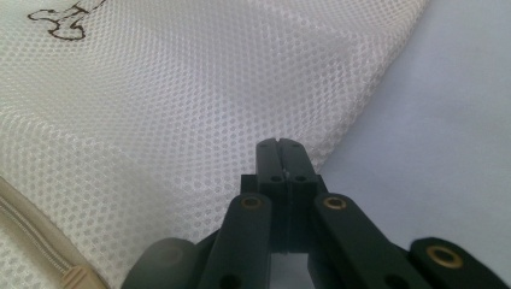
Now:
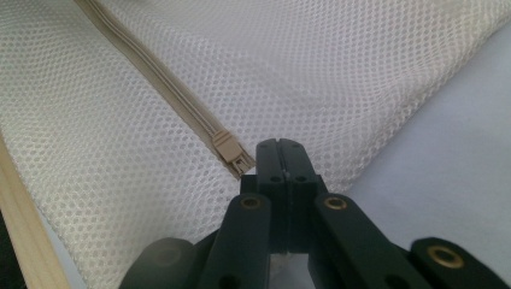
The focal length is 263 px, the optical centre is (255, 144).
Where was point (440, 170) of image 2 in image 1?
hidden
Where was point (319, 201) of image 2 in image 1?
on the gripper
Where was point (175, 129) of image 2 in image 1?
[0, 271]
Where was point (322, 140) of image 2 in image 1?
hidden
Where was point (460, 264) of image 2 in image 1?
on the gripper
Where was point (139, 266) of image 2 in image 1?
on the gripper
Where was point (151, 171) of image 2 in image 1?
out of view
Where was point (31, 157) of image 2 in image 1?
out of view
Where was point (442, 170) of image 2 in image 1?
hidden
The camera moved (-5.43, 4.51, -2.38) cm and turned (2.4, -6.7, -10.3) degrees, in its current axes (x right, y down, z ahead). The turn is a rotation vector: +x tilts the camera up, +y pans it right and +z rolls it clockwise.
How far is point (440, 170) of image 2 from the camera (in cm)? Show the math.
Same point in image 1: hidden, so can't triangulate
Depth by eye ≈ 12.3 cm
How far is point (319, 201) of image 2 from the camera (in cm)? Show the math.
Same point in image 1: it moves with the camera, so can't triangulate
Depth by eye ≈ 7.0 cm
